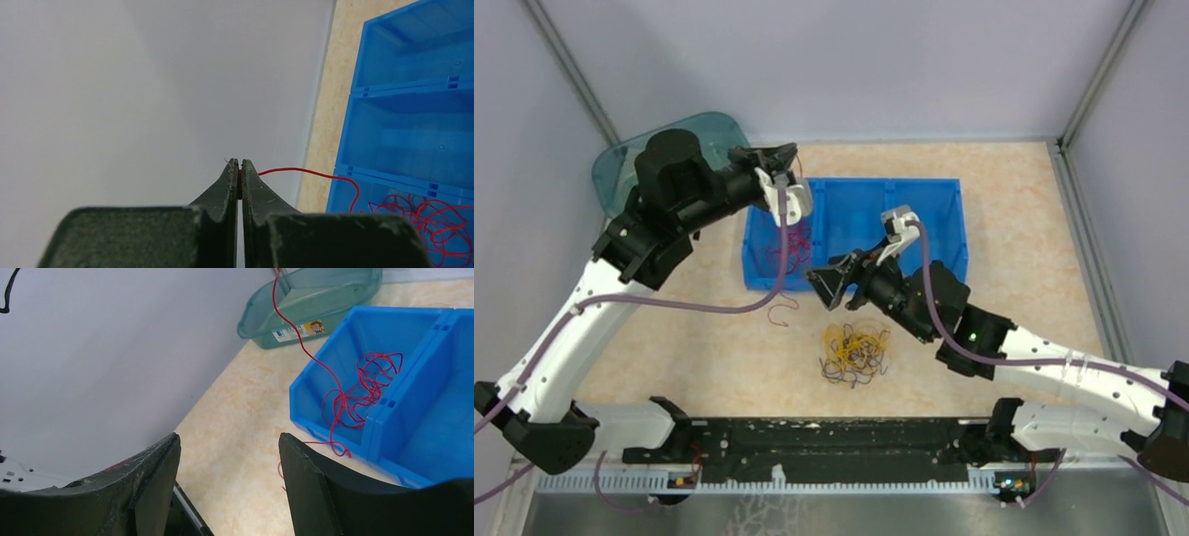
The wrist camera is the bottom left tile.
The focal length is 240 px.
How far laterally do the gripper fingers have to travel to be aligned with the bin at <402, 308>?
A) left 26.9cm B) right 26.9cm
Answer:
B
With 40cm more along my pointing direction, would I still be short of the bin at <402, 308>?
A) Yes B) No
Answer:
B
